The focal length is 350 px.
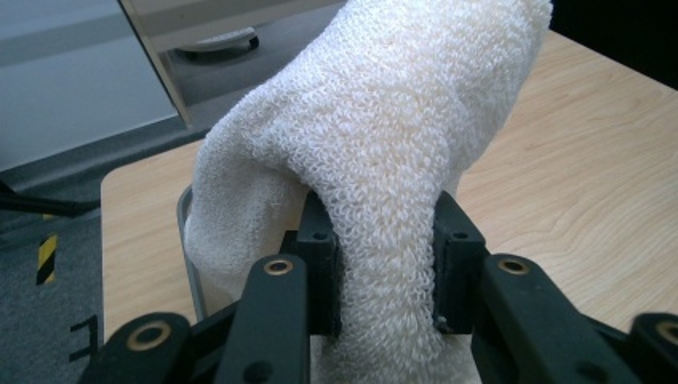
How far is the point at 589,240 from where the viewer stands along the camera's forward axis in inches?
14.23

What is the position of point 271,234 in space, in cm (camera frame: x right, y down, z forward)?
(-2.5, 1.5, 12.8)

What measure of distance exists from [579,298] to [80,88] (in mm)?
1539

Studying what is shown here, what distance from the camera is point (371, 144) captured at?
8.5cm

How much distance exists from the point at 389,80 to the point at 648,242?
0.414 metres

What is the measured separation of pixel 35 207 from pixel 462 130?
1455 mm

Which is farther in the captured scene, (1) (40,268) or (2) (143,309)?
(1) (40,268)

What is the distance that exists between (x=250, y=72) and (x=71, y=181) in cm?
89.4

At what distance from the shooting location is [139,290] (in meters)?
0.361

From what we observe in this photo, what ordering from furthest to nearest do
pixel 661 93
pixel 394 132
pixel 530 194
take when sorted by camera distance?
1. pixel 661 93
2. pixel 530 194
3. pixel 394 132

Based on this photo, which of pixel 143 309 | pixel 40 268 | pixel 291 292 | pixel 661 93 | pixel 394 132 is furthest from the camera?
pixel 40 268

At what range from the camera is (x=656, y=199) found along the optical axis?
15.33 inches

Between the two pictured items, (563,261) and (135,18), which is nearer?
(563,261)

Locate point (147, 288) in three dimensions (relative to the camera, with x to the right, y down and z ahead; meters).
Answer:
(-0.201, 0.101, 0.362)

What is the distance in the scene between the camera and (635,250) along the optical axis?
351mm

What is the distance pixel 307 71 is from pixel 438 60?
0.036m

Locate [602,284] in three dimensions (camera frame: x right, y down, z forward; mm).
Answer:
(253, 88, 331)

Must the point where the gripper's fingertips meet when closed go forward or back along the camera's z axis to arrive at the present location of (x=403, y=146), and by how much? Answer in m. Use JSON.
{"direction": "back", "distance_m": 0.027}

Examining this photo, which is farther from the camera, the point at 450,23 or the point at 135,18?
the point at 135,18

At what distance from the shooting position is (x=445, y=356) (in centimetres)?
8.1

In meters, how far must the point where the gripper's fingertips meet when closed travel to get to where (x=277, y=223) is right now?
0.033

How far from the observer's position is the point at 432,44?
0.308 feet

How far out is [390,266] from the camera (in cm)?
7.9

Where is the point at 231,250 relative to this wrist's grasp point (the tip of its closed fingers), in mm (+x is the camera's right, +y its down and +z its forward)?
(-55, 17, 31)

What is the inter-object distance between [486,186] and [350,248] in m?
0.380

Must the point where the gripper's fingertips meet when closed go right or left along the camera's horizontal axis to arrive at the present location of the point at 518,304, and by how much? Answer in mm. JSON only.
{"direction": "right", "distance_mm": 22}

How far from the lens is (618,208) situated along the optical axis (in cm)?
38.5
